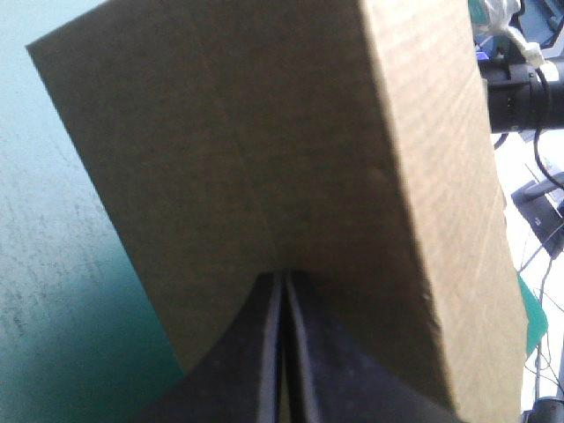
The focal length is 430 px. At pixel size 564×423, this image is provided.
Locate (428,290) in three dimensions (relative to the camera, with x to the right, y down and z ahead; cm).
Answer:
(3.6, 2.4, 10.4)

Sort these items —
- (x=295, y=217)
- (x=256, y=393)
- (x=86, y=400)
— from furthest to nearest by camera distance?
1. (x=86, y=400)
2. (x=295, y=217)
3. (x=256, y=393)

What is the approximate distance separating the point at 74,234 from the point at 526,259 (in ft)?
2.725

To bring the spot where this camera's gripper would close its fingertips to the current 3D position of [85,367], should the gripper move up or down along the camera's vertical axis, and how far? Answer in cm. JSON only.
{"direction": "down", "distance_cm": 11.3}

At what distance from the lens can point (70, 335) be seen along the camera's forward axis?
0.364 meters

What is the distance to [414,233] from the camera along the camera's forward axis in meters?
0.100

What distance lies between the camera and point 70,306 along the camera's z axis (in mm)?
374

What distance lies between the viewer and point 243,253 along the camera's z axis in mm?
124

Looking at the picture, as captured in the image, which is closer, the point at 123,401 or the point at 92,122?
the point at 92,122

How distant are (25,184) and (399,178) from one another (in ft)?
1.293

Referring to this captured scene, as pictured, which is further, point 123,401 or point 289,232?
point 123,401

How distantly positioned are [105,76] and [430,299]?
10.2cm

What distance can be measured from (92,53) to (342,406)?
10.5 centimetres

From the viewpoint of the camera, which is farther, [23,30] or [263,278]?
[23,30]

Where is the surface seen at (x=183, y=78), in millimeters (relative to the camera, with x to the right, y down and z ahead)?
(-23, -27, 108)

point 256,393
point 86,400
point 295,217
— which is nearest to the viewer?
point 256,393

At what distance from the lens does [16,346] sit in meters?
0.341

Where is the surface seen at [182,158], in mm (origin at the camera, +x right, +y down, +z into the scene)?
(-26, -9, 119)

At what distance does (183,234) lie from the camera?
5.20 inches

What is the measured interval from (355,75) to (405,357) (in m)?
0.073

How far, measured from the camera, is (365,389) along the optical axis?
2.58 inches

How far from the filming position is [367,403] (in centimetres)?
6.1

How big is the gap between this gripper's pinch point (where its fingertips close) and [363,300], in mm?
22

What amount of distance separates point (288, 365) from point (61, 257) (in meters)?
0.345

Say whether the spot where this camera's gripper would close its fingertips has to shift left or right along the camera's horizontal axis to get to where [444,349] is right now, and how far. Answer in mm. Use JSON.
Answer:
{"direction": "right", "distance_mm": 40}

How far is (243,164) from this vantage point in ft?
0.364

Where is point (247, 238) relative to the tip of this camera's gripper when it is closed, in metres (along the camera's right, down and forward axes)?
(-0.010, -0.018, 0.001)
